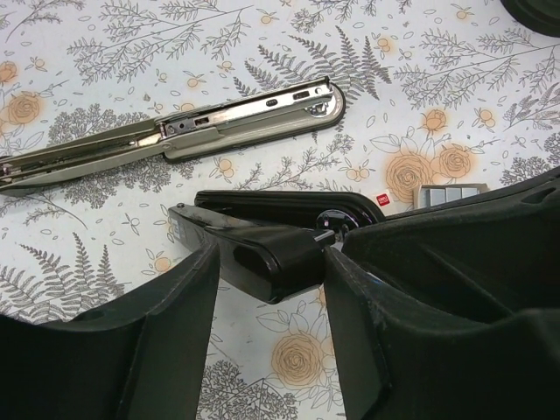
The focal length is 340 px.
Q1. What's the z-distance of pixel (149, 403) from the camera? Use millimetres.
A1. ~71 mm

Q2. If I'm looking through this camera, how far away is pixel (528, 283)? Use millimetres.
A2. ~114 mm

Q3. Quick one: pixel (110, 98) or pixel (227, 279), which is farther out from the camera?
A3. Pixel (110, 98)

Q4. What's the depth of pixel (200, 353) in this frame? Use millimetres.
A4. ~112 mm

Q5. How far from the camera would you say pixel (257, 171) is? Use millimetres.
A5. ~284 mm

Q6. How far off is pixel (192, 169) from whoever took this picture? Use millimetres.
A6. ~284 mm

